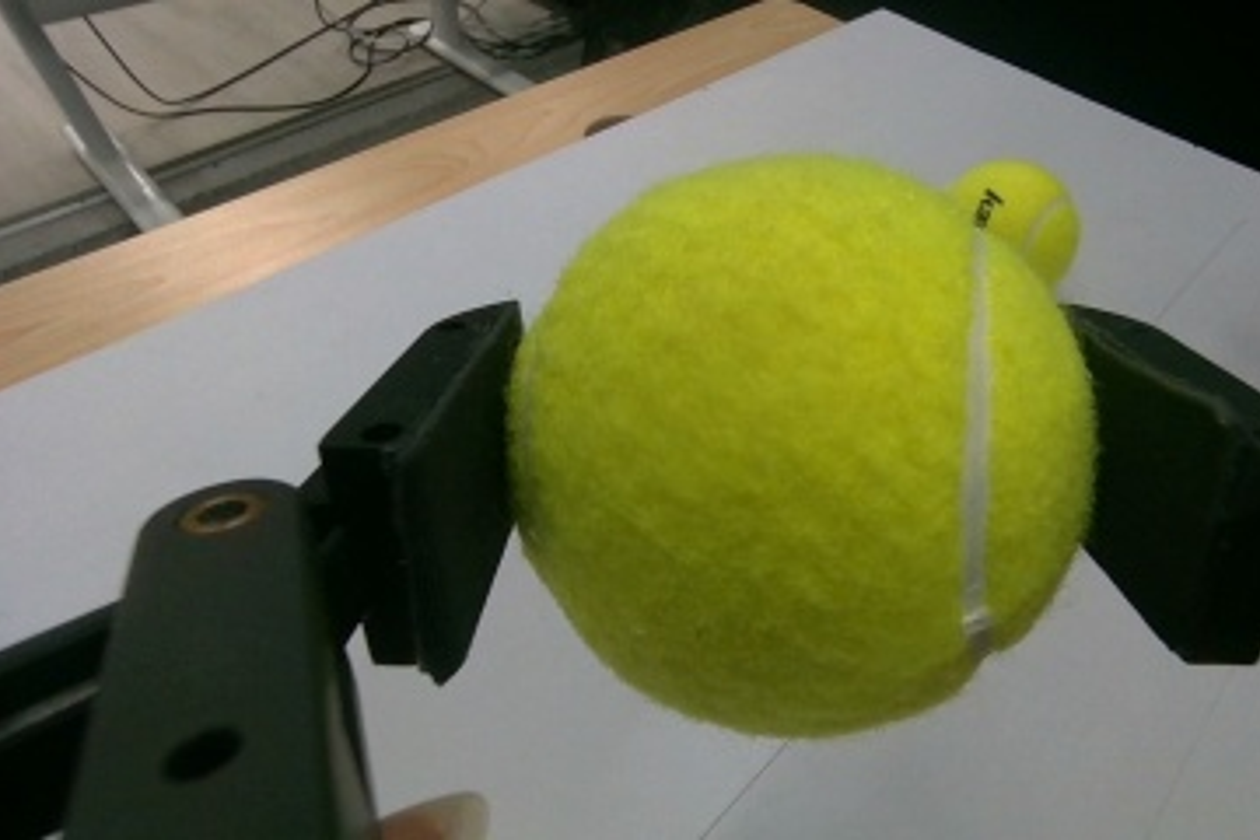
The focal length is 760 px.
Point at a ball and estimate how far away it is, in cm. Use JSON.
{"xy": [799, 435], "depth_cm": 7.0}
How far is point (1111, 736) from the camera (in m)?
0.235
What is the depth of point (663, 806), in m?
0.213
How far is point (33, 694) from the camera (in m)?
0.064
